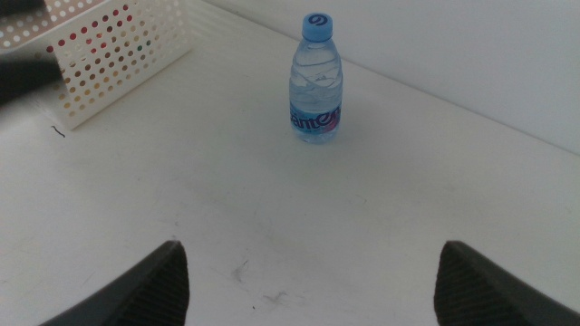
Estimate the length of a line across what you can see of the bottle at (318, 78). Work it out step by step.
True span ≈ 6.2 cm
Edge pixels: (289, 78), (343, 78)
Span in the image = 343 - 289 = 54 px
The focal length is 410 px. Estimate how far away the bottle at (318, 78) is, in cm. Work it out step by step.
Distance from the camera = focal length × true span / span in the image = 410 × 6.2 / 54 = 47.1 cm
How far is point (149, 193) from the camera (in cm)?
50.3
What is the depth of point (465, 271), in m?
0.10
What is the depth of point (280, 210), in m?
0.49
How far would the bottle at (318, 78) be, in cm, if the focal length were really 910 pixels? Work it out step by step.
Distance from the camera = focal length × true span / span in the image = 910 × 6.2 / 54 = 104.5 cm
